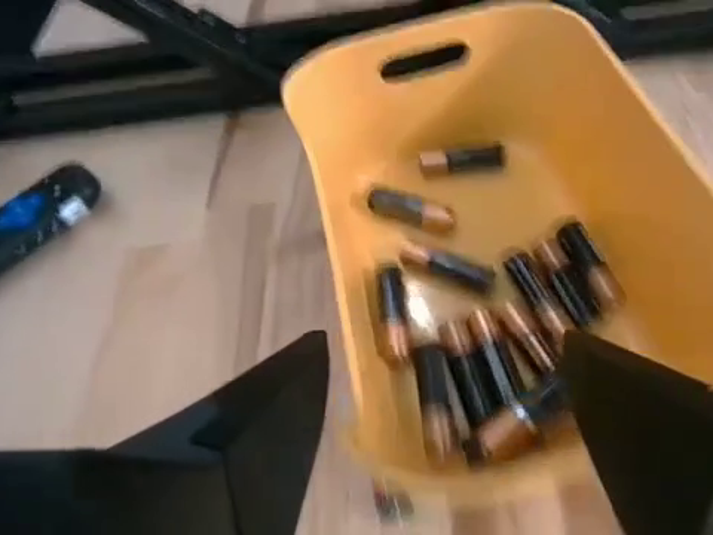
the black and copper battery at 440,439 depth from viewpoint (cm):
20.0
